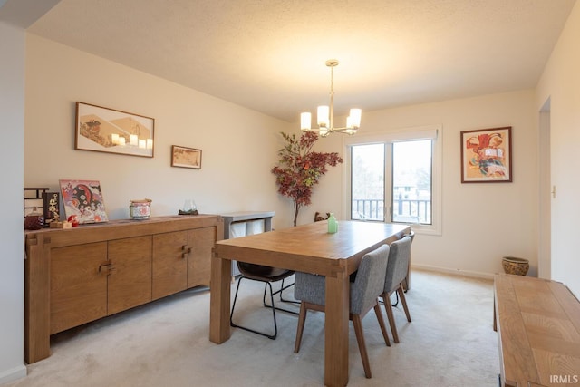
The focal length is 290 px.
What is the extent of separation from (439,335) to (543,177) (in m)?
2.49

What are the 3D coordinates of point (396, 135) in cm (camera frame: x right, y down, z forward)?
(166, -91, 459)

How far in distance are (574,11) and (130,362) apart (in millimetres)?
3878

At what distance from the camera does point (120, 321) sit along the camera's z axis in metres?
2.61

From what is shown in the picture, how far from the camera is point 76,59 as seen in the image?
8.89ft

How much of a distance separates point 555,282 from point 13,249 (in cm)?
373

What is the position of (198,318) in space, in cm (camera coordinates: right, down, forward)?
(-83, 114, 267)

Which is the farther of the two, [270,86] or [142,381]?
[270,86]

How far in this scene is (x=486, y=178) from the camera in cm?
397

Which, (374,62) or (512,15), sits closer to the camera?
(512,15)

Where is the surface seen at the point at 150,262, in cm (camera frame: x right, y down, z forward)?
(-130, 64, 275)

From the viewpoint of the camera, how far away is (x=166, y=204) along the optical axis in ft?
11.5

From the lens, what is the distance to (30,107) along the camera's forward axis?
245 cm

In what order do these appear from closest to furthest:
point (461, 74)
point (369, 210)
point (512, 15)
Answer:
1. point (512, 15)
2. point (461, 74)
3. point (369, 210)

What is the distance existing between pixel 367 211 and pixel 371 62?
270 cm

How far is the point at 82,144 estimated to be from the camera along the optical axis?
2.74m

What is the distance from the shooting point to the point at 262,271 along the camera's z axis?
2.52 metres

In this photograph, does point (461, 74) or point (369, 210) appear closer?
point (461, 74)

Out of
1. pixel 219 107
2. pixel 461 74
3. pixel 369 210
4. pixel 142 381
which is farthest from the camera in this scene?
pixel 369 210

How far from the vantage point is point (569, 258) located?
85.2 inches

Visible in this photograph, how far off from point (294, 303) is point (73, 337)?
1891 mm

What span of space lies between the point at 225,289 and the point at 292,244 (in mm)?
623

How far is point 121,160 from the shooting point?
3061 mm
